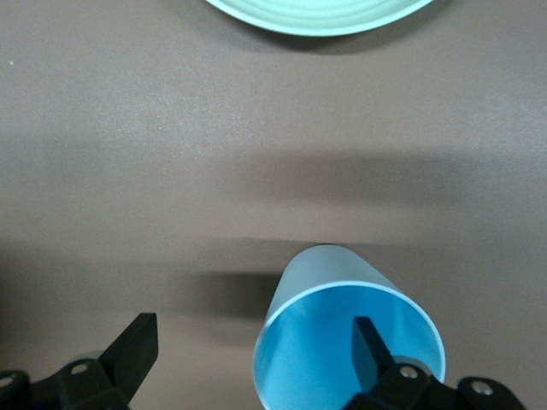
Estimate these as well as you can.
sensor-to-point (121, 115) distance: 0.20 m
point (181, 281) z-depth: 0.22 m
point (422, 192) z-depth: 0.20 m
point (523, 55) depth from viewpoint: 0.18 m
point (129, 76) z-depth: 0.19 m
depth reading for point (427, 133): 0.19 m
